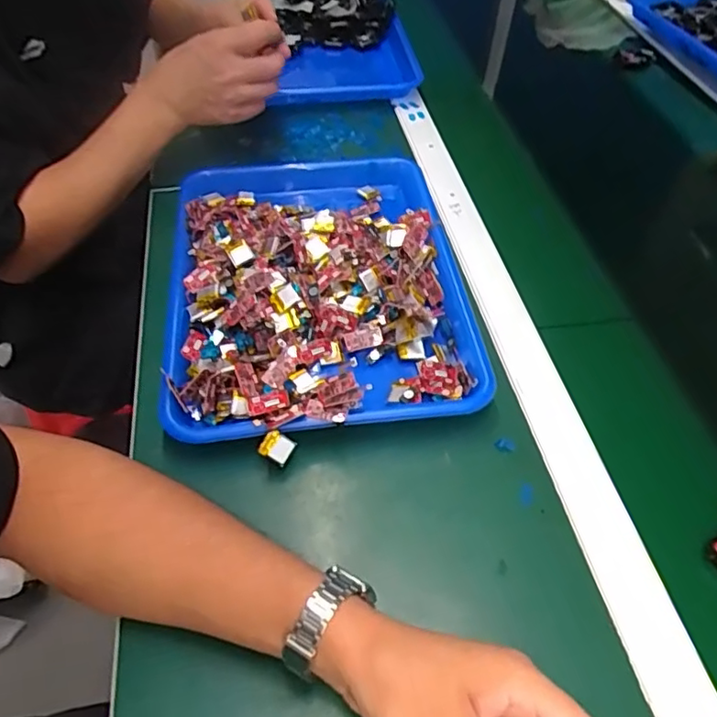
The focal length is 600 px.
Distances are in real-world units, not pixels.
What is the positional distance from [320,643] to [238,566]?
0.198 feet

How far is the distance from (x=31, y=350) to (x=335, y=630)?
1.873ft

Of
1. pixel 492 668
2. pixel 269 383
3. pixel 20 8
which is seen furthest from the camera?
pixel 20 8

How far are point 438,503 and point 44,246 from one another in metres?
0.503

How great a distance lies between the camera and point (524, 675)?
284 mm

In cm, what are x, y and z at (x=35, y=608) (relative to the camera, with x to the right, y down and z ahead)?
(-55.1, 42.6, 101.6)

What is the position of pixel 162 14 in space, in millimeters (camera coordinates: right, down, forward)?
(-250, -440, 757)

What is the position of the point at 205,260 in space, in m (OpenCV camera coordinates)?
(-0.131, -0.084, 0.508)

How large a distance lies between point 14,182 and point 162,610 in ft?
1.346

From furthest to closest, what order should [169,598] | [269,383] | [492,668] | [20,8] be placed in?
[20,8]
[269,383]
[169,598]
[492,668]

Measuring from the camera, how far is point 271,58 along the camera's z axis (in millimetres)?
558

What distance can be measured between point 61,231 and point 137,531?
0.429 metres

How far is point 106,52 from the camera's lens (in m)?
0.727

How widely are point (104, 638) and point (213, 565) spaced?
0.880 meters

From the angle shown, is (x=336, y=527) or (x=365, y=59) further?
(x=365, y=59)

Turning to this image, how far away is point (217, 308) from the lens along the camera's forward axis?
483mm

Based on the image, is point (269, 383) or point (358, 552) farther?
point (269, 383)

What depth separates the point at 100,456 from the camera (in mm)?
368

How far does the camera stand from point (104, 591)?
0.338 m

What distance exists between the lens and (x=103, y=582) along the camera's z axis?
1.098 feet

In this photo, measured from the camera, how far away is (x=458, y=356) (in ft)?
1.577

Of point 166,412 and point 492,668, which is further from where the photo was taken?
point 166,412

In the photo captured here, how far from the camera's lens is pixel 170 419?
42.4 cm
